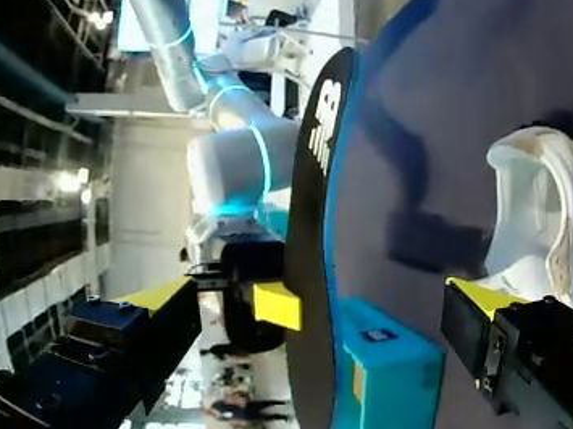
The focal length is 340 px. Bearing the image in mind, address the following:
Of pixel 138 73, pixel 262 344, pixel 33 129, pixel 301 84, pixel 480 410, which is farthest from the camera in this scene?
pixel 138 73

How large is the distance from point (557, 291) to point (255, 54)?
12.546ft

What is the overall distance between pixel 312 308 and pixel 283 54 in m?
4.197

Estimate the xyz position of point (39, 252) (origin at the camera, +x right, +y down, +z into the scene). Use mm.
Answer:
(-5064, 1020, 5662)

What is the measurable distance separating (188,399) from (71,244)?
4488 mm

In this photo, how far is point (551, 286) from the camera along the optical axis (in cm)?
19.2

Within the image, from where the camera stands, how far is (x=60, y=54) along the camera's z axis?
5187mm

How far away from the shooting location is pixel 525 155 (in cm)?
22.4

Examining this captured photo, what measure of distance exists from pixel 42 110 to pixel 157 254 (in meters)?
4.065

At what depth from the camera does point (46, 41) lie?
4657 millimetres

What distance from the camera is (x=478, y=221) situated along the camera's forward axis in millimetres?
416

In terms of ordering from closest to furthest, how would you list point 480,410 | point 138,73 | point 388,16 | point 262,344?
point 262,344 < point 480,410 < point 388,16 < point 138,73

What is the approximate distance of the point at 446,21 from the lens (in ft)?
1.467

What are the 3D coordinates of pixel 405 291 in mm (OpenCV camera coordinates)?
(220, 151, 609)

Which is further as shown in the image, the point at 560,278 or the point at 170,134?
the point at 170,134

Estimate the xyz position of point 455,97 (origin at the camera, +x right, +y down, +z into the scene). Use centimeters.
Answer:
(25.6, -17.1, 44.8)

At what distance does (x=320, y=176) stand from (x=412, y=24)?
54.5 cm

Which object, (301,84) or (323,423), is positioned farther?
(301,84)

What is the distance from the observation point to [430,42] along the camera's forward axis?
498 mm

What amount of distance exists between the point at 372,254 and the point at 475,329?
2.291 ft

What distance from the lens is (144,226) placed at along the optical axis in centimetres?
742.0

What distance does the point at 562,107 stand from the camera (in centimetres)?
26.2
